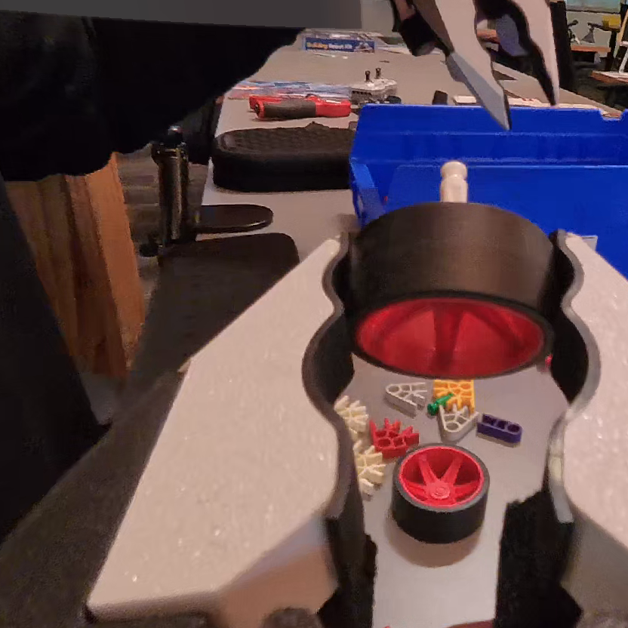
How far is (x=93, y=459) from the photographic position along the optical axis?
86 millimetres

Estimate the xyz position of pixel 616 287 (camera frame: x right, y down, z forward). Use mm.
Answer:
(56, -5, 102)

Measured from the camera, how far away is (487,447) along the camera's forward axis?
0.305 metres

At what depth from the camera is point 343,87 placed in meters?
1.286

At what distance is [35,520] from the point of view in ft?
0.260

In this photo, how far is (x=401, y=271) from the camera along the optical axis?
0.341 ft

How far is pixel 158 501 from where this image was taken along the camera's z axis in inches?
3.08

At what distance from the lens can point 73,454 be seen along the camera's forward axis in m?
0.360

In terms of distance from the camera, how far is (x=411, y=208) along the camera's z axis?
0.109 m

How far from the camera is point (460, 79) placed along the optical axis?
1.353ft
